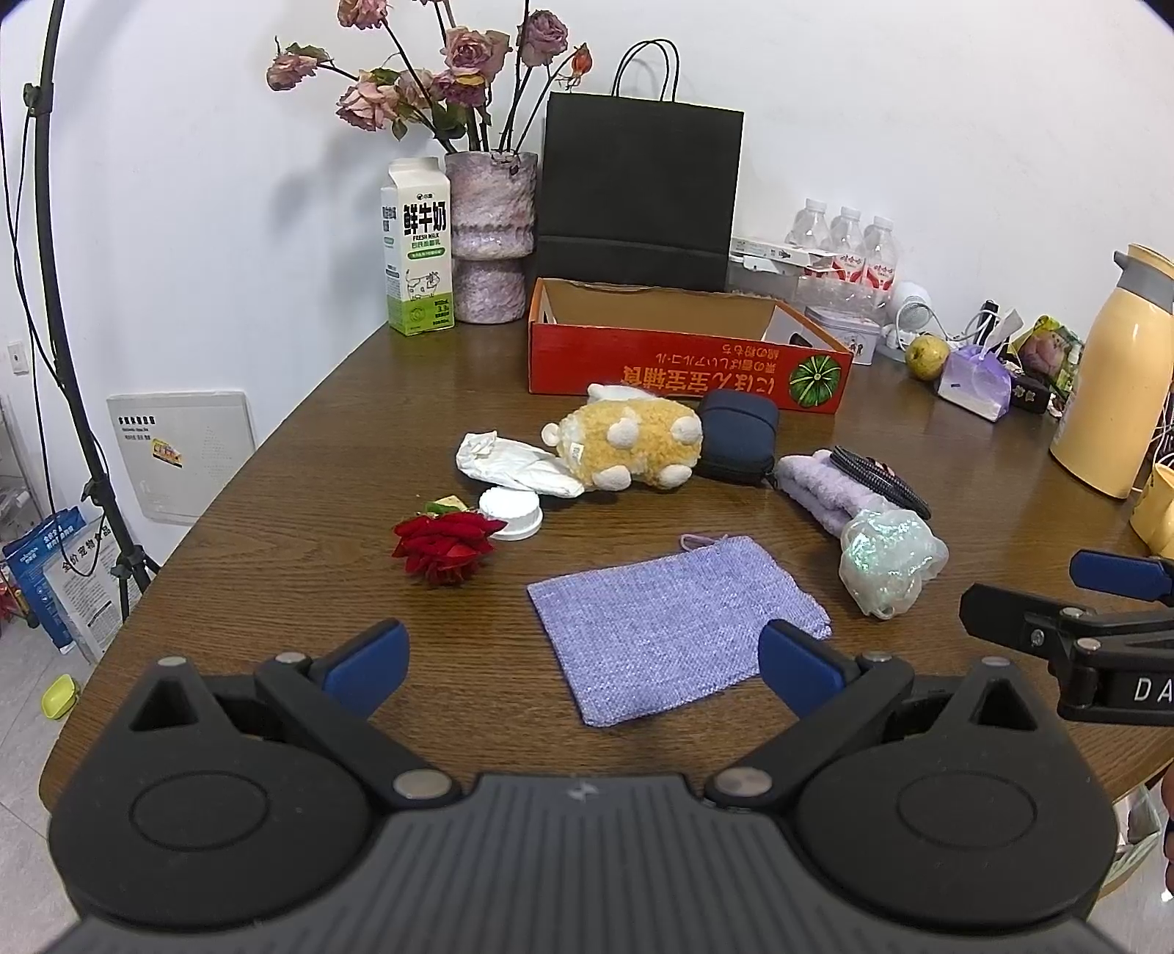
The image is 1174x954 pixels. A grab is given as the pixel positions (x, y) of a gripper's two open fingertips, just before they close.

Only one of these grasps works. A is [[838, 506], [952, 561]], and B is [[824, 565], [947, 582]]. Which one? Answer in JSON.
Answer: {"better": "B", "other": "misses"}

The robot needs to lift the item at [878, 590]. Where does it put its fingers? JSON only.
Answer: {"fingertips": [[829, 531], [933, 606]]}

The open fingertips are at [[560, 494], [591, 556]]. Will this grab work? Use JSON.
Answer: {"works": false, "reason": "misses"}

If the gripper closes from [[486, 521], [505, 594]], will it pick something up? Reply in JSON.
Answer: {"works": true}

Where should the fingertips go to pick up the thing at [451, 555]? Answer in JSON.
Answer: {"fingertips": [[373, 562], [529, 556]]}

